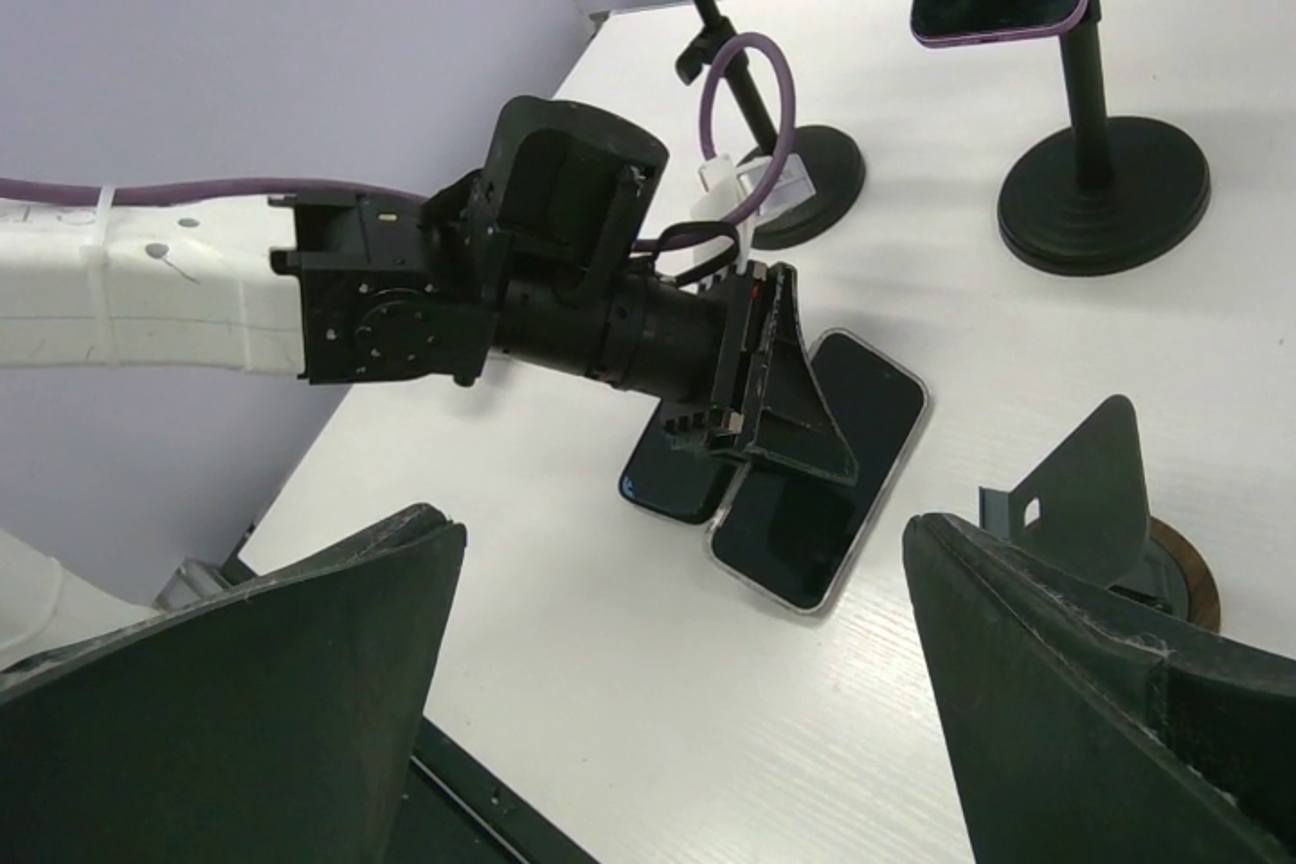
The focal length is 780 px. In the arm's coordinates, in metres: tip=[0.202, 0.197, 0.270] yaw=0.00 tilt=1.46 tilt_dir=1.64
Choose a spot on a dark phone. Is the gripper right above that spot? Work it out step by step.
Dark phone: at (674, 481)
Spot straight below the gripper: (967, 754)
Gap right in the image ≈ -0.150 m
Gap up in the image ≈ 0.173 m
Image right, in the arm's axes = (cos(yaw), sin(yaw)) = (cos(0.00), sin(0.00)) = (1.000, 0.000)
Image up, in the arm's axes = (-sin(yaw), cos(yaw)) = (0.000, 1.000)
Move = gap right × image right + gap up × image up = -0.150 × (1.000, 0.000) + 0.173 × (0.000, 1.000) = (-0.150, 0.173) m
New position = tip + move = (0.202, 0.197) + (-0.150, 0.173) = (0.052, 0.370) m
Distance to move = √((-0.150)² + 0.173²) = 0.229 m
Lined up (within 0.02 m)? 0.229 ≥ 0.02, so no
